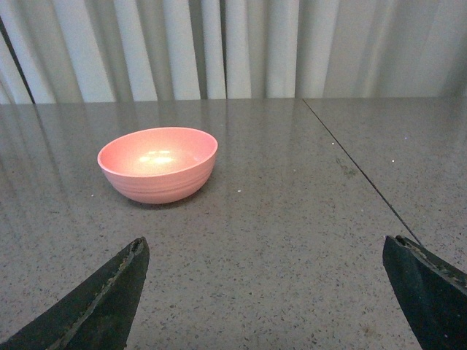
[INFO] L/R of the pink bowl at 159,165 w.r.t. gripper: Left.
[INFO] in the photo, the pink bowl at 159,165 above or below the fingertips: Above.
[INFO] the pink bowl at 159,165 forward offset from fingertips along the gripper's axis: 27.5cm.
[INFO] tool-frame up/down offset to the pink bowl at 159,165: 11.3cm down.
